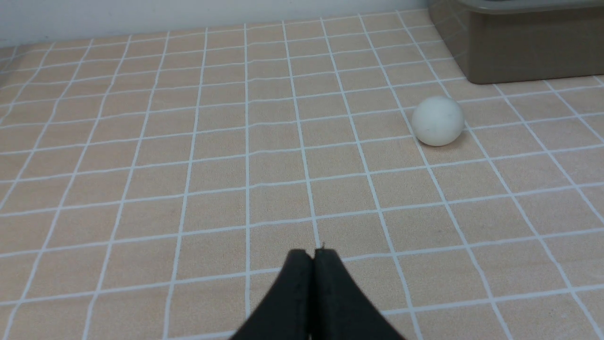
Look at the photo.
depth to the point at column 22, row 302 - 26.5 cm
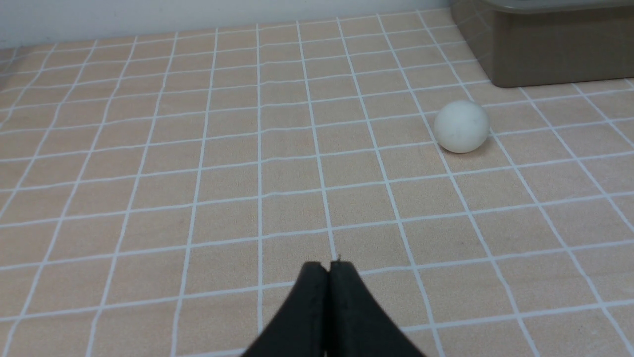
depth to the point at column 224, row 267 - 28.5 cm
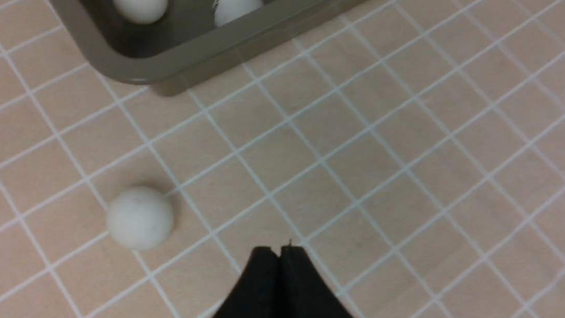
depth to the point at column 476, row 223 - 33.8 cm
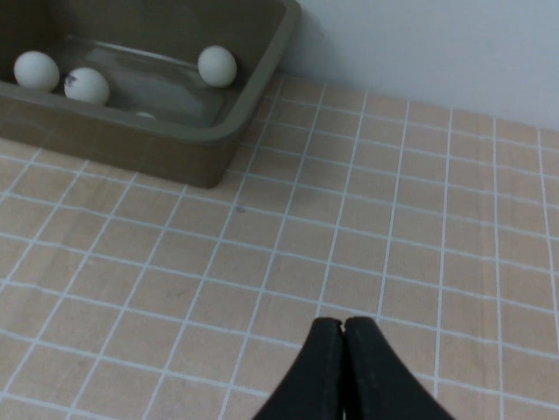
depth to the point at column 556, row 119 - 56.0 cm
